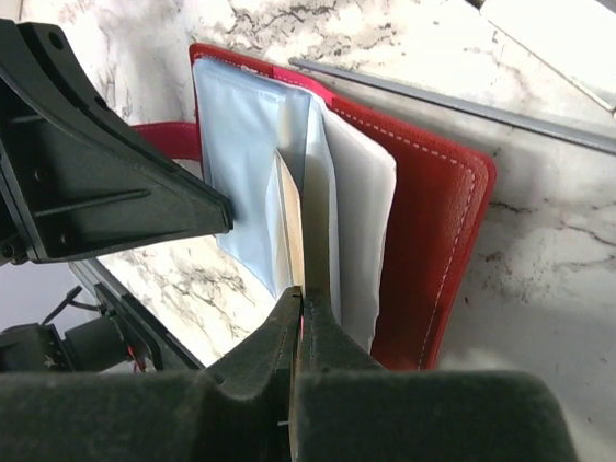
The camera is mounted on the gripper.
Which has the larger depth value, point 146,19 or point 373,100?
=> Point 146,19 is the farther one.
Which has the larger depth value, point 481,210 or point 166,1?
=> Point 166,1 is the farther one.
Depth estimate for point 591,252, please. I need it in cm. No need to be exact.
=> Roughly 10 centimeters from the viewpoint.
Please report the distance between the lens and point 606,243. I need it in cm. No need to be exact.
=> Depth: 10 centimeters.
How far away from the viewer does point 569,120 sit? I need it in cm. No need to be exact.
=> 9 centimeters, roughly.
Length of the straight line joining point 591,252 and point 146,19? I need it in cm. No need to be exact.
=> 24 centimeters or so.
